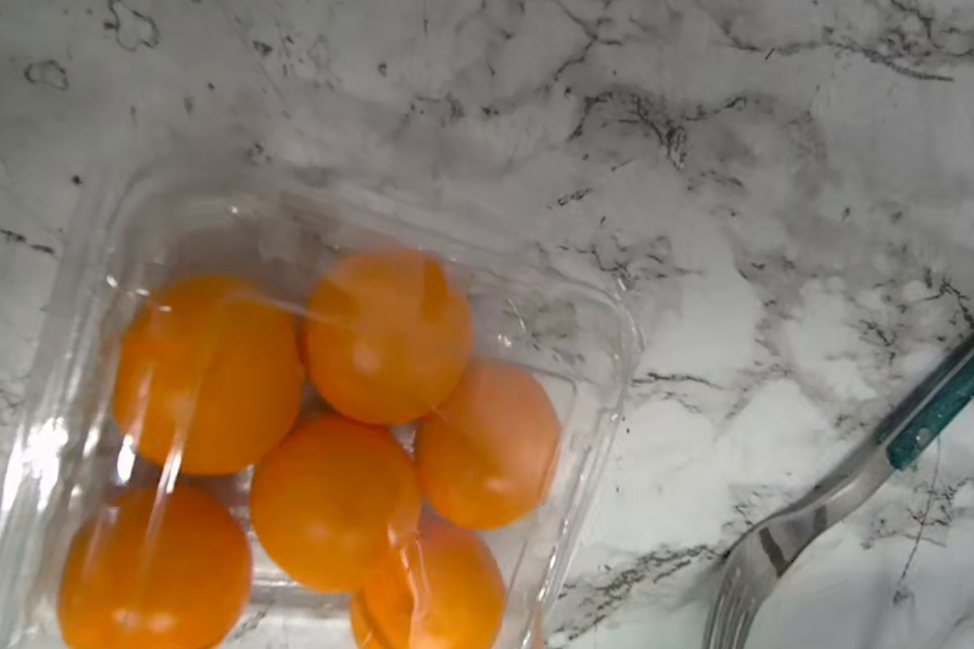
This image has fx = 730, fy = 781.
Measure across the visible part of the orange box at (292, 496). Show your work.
Real size ≈ 13.1 cm
Opposite edges: (20, 426), (564, 567)
Size in the image = √((564 - 20)² + (567 - 426)²) = 562 px
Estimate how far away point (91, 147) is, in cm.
13.6
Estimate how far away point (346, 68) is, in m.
0.152
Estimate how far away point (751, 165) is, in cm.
20.3
